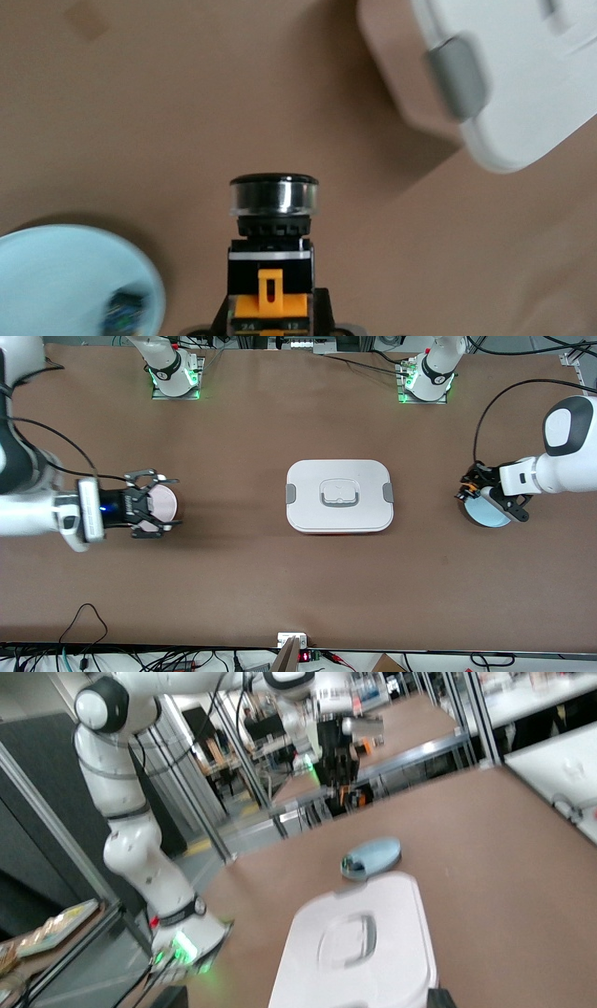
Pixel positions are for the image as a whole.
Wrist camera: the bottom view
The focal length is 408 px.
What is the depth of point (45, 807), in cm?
134.0
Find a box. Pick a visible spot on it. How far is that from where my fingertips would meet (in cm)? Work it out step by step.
Where the fingertips would meet: at (311, 997), depth ≈ 16.4 cm
Box: at (358, 983), depth ≈ 53.2 cm
Ahead = object depth - fingertip depth = 53.2 - 16.4 = 36.8 cm
Right of the fingertips ≈ 3.7 cm
Down from the fingertips ≈ 11.6 cm
Straight-line distance = sqrt(ahead^2 + right^2 + down^2) = sqrt(36.8^2 + 3.7^2 + 11.6^2) = 38.8 cm
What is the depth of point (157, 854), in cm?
103.3
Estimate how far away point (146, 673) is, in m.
0.800
